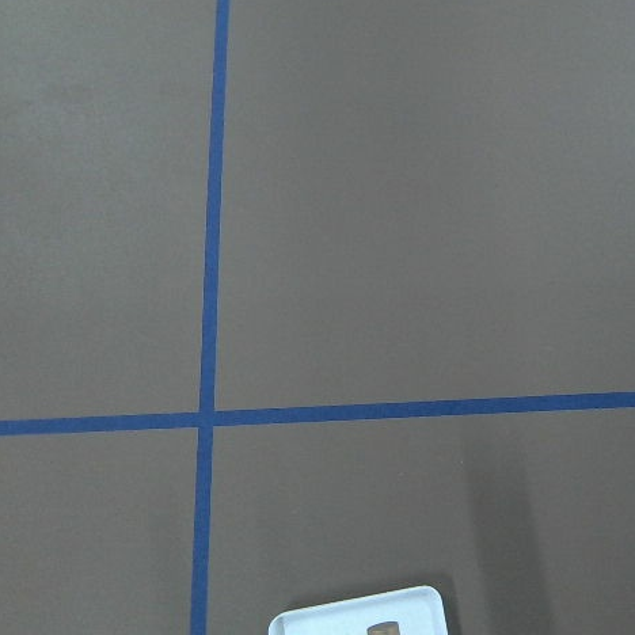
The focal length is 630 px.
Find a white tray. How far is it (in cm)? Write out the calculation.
Pixel: (415, 608)
Opposite edges: (289, 610), (443, 610)
Apparent span = 443 - 289 = 154 px
Actual span ≈ 9.3 cm
Distance = focal length * actual span / apparent span = 630 * 9.3 / 154 = 38.0 cm
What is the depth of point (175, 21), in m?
0.497
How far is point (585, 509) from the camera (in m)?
0.395
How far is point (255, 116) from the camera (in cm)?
47.3
